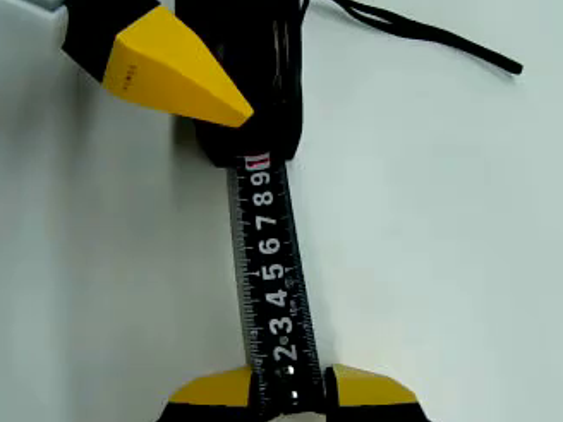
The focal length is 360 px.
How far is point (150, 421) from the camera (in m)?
0.112
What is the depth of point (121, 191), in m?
0.152
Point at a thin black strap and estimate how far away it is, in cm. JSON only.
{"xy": [378, 18], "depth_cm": 19.8}
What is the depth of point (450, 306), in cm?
13.0
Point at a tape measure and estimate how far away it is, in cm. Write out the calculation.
Location: (275, 306)
Endpoints: (239, 291), (304, 279)
Size in the image = √((304 - 239)² + (291 - 279)²) = 66 px
Actual size ≈ 2.3 cm
Distance = focal length · actual size / size in the image = 360 · 2.3 / 66 = 12.5 cm
